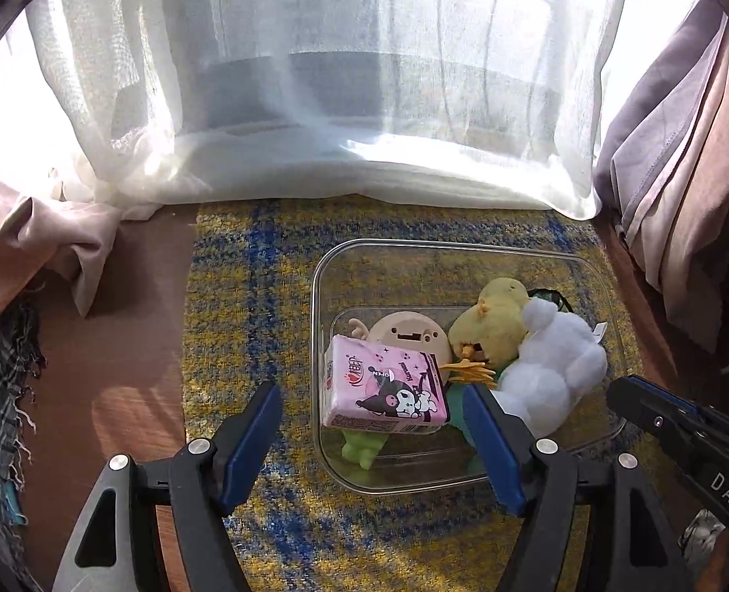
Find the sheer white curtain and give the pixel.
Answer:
x=365, y=94
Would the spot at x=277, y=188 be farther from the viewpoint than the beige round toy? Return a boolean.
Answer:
true
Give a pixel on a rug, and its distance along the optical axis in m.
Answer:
x=246, y=287, 0.26 m
